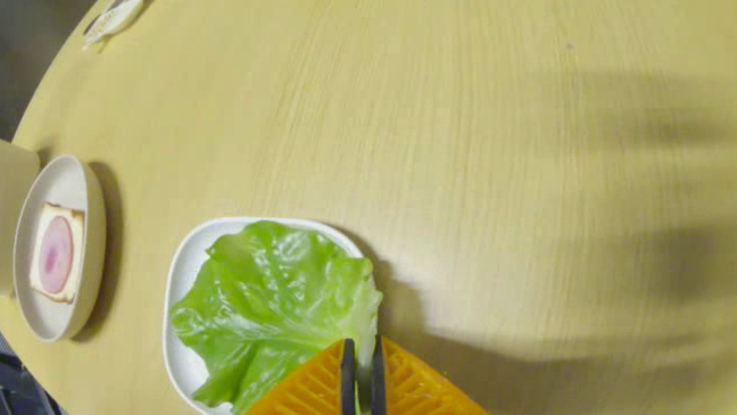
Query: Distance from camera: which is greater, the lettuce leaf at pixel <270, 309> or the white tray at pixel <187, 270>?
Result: Probably the white tray.
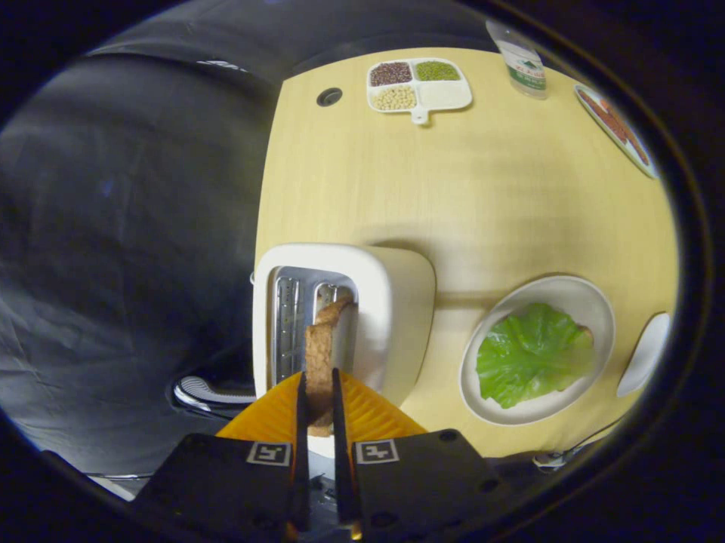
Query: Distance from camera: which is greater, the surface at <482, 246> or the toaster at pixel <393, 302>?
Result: Probably the surface at <482, 246>.
